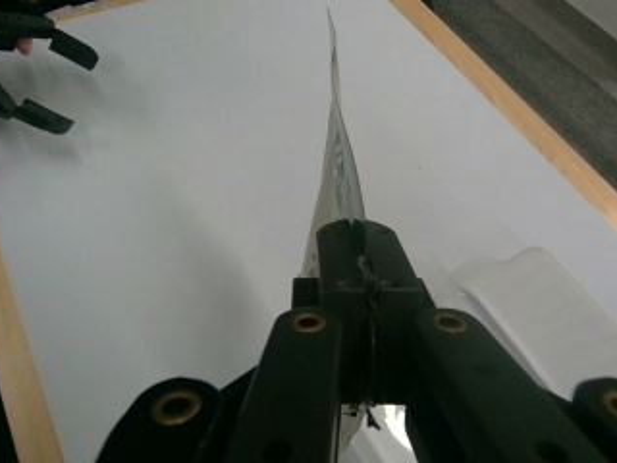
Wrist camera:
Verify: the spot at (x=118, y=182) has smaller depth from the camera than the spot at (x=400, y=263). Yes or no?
No.
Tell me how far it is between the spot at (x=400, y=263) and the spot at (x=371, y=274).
Just about 0.3 in.
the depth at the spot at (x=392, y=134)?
Approximately 17.2 in.
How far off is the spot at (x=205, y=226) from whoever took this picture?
Roughly 14.8 in.
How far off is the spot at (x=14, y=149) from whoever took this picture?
About 15.5 in from the camera.
